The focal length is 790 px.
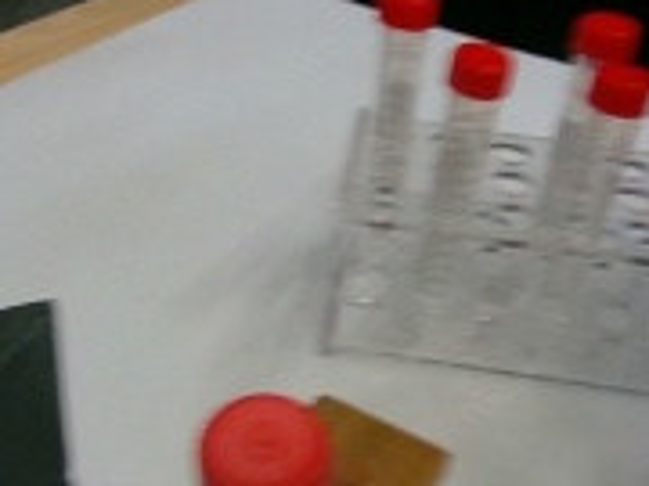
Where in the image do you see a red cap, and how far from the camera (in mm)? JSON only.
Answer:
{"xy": [268, 477], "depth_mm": 113}

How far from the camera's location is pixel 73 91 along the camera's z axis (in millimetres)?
495

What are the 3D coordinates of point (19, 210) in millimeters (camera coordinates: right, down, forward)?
(-150, -16, 390)

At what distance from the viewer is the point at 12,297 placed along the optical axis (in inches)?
13.29

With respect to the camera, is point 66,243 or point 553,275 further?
point 66,243

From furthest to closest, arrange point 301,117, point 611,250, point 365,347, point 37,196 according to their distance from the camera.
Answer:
point 301,117
point 37,196
point 365,347
point 611,250

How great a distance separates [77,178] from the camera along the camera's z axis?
0.415 m

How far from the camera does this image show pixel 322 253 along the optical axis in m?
0.376

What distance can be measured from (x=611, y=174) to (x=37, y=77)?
1.229ft

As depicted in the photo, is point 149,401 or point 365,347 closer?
point 149,401

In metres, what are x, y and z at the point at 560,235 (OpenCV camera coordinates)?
(0.085, -0.002, 0.282)

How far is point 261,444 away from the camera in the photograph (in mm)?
117

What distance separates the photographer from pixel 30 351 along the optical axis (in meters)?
0.079

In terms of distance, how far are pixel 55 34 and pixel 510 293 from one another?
44.7 cm

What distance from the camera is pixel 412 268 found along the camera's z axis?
0.959 feet

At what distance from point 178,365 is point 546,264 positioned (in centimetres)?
14.7

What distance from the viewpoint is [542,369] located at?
311 millimetres

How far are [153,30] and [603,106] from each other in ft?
1.328
